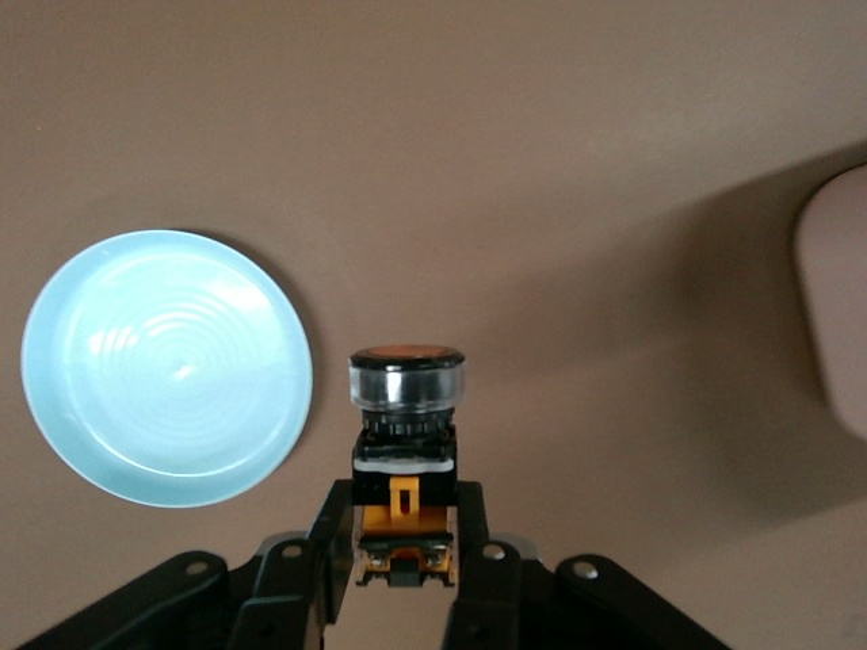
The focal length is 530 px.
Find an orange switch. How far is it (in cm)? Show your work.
Pixel: (407, 405)
Opposite edges: (352, 465), (455, 465)
Apparent size = 455 - 352 = 103 px
True size ≈ 2.8 cm
Depth = focal length × true size / apparent size = 530 × 2.8 / 103 = 14.4 cm
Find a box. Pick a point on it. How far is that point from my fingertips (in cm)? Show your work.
Where the fingertips would meet: pixel (404, 529), depth ≈ 16.4 cm
Box: pixel (835, 313), depth ≈ 33.7 cm
Ahead = object depth - fingertip depth = 33.7 - 16.4 = 17.3 cm
Right of the fingertips ≈ 26.8 cm
Down from the fingertips ≈ -7.3 cm
Distance = √(ahead² + right² + down²) = √(17.3² + 26.8² + (-7.3)²) = 32.7 cm
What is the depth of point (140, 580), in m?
0.105
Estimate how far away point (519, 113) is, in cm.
34.6
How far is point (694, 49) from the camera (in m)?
0.346
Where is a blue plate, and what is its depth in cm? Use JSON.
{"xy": [165, 367], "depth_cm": 35.2}
